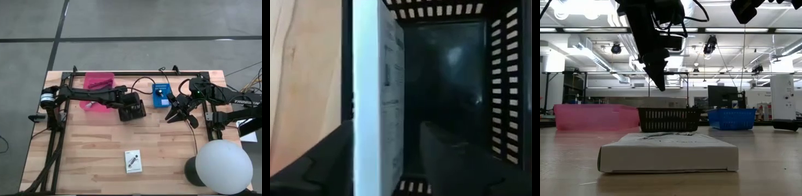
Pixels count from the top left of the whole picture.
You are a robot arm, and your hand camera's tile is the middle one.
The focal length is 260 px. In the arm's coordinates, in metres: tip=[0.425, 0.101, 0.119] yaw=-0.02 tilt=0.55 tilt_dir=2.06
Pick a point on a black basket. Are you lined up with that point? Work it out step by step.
Black basket: at (507, 62)
Where the gripper would land: (413, 125)
Error right in the picture ≈ 0.065 m
Error up in the picture ≈ 0.042 m
Picture right, in the arm's axes = (cos(yaw), sin(yaw)) = (cos(-0.02), sin(-0.02)) = (1.000, -0.020)
Picture up, in the arm's axes = (-sin(yaw), cos(yaw)) = (0.020, 1.000)
Move = error right × picture right + error up × picture up = 0.065 × (1.000, -0.020) + 0.042 × (0.020, 1.000) = (0.066, 0.041) m
Goal = tip + move = (0.425, 0.101) + (0.066, 0.041) = (0.491, 0.142) m
Length of the move = √(0.066² + 0.041²) = 0.078 m
Lined up (within 0.02 m)? 0.078 ≥ 0.02, so no
